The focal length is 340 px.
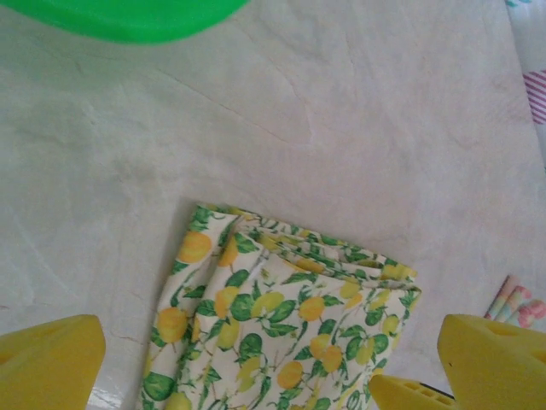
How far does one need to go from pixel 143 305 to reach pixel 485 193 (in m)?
0.41

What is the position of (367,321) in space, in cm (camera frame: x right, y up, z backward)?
(8.7, -10.1, -29.3)

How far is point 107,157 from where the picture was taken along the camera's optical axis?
18.4cm

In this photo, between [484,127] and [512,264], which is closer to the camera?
[484,127]

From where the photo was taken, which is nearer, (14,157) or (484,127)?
(14,157)

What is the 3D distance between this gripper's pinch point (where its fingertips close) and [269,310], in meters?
0.15

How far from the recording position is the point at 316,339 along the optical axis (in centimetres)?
26.4

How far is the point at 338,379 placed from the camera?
28.3 cm

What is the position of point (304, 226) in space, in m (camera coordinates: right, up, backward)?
(0.030, -0.017, -0.269)

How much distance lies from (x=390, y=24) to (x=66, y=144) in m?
0.26

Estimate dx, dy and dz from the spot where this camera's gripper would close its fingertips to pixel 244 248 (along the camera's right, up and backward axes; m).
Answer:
(-0.016, 0.009, -0.117)

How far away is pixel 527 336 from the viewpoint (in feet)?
0.25

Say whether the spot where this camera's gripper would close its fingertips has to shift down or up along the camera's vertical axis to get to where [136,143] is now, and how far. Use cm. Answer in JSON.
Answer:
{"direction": "up", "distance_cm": 7.1}

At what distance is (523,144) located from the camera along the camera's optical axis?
0.45m

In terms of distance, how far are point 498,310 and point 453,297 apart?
12.6 centimetres

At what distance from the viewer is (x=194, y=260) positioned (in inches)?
8.10

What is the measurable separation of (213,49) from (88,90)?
76 mm

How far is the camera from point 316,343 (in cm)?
26.4

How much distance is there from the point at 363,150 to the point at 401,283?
13.2cm

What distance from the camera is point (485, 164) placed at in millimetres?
401

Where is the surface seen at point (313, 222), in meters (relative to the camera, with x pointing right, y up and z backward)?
(0.037, -0.013, -0.274)

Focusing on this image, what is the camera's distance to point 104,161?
183mm

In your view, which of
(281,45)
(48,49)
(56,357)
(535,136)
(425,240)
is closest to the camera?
(56,357)

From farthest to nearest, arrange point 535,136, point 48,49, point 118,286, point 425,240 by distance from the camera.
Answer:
point 535,136, point 425,240, point 118,286, point 48,49

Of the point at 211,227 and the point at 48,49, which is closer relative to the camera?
the point at 48,49

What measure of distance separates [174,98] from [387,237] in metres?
0.24

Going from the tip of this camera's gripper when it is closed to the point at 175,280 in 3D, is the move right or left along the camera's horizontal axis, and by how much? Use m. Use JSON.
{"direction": "left", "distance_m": 0.058}
